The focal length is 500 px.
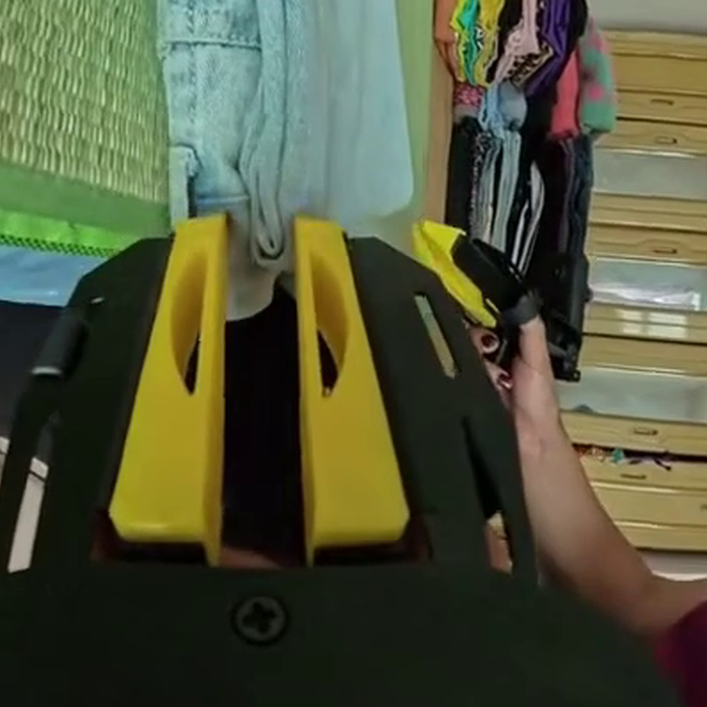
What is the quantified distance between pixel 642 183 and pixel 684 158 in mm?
301

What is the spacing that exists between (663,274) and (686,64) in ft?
3.70

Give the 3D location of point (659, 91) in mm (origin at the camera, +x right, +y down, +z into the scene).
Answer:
(1691, -1255, 2170)

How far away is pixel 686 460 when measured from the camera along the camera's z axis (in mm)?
2462

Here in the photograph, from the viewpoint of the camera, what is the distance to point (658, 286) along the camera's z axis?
2.43 meters

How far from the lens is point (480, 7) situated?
3.819 ft

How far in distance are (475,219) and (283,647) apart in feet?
5.80

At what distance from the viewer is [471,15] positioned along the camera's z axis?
1.18m

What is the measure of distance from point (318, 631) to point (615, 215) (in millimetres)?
2837

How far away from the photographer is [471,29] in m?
1.19

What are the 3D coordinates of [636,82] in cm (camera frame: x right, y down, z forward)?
(156.5, -130.9, 218.8)

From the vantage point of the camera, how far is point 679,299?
2.41m

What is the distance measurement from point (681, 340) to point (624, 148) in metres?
1.04

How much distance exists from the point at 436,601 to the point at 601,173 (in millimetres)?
2849

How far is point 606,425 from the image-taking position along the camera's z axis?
2519 millimetres

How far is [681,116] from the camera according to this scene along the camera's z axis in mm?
2169

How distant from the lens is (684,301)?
94.82 inches

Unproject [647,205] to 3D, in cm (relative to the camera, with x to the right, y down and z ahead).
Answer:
(158.7, -69.3, 236.9)
